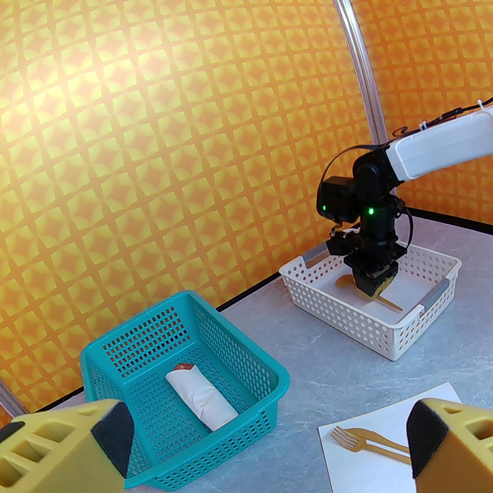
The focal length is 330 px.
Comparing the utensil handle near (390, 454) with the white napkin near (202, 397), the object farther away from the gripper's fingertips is the white napkin.
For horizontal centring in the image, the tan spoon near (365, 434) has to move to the left.
